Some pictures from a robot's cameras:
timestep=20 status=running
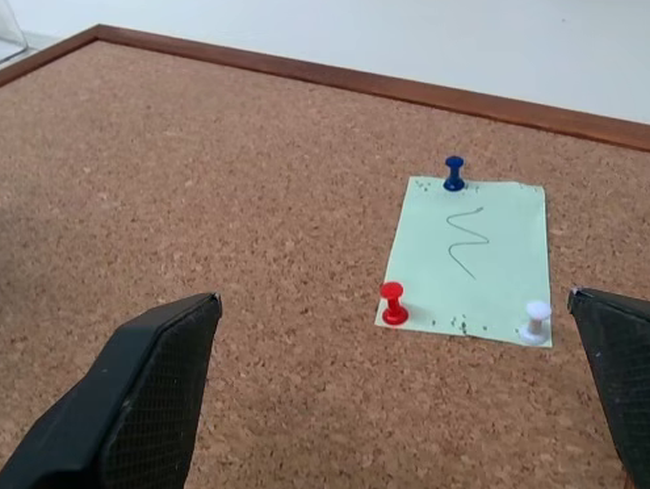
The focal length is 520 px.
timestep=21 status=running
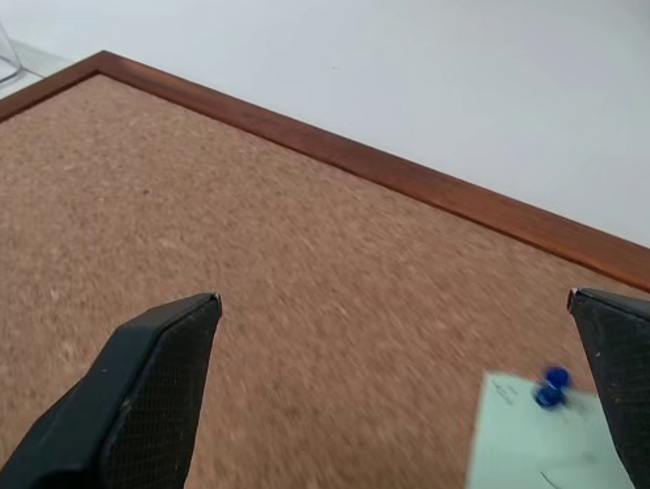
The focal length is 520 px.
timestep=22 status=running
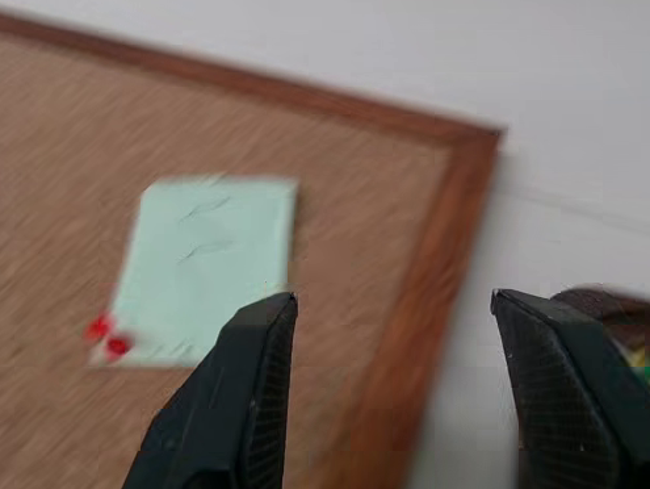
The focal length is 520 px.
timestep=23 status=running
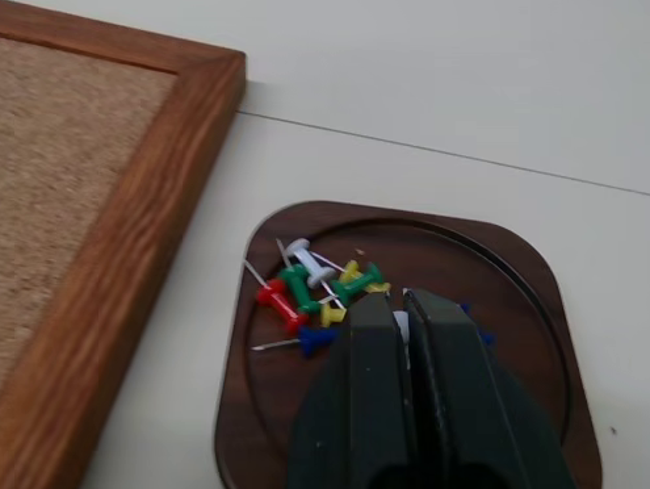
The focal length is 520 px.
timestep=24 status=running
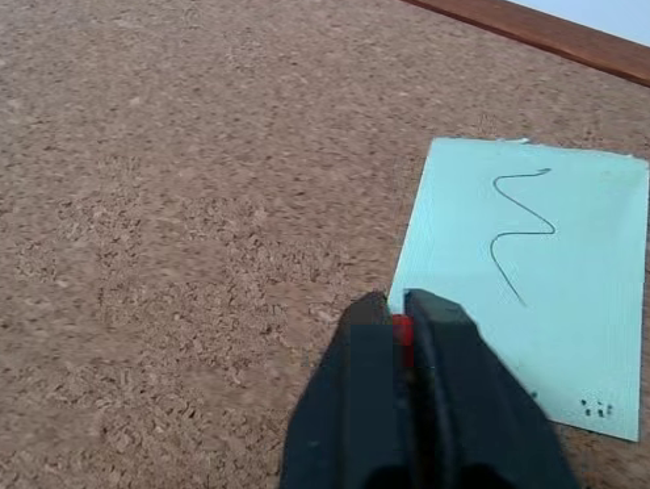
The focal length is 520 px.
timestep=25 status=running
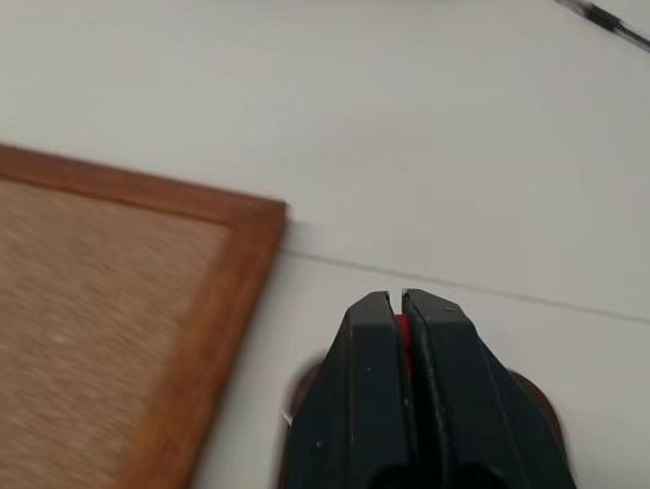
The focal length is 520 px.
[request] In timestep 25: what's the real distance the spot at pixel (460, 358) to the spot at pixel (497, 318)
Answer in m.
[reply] Straight line: 0.139 m.
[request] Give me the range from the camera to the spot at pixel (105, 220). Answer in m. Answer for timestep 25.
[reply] Maybe 0.205 m.
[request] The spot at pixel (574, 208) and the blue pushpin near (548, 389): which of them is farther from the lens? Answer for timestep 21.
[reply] The spot at pixel (574, 208) is deeper.
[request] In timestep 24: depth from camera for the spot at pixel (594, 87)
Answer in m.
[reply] Close to 0.155 m.
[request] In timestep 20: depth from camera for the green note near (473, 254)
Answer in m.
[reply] Somewhere near 0.169 m.
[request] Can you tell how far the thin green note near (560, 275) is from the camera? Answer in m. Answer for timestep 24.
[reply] Looks like 0.112 m.
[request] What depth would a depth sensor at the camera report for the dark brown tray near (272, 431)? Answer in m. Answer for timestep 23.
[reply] It's about 0.114 m away.
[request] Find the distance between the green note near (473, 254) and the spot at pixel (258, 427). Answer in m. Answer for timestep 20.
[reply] It comes to 0.088 m.
